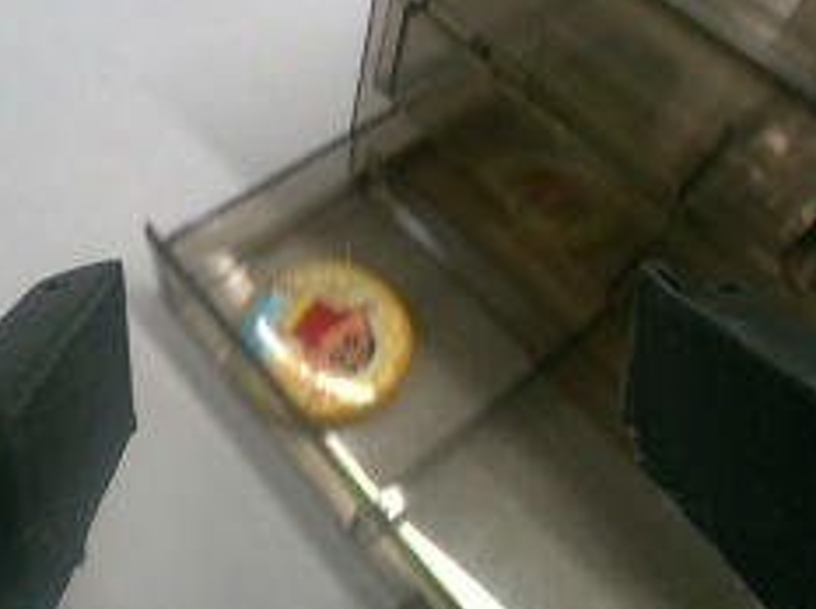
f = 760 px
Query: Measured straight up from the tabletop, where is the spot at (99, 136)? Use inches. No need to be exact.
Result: 0 inches
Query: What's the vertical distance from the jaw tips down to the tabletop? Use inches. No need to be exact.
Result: 3 inches
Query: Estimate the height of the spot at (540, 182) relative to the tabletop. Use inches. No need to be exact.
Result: 2 inches
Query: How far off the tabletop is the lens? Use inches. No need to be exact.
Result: 7 inches
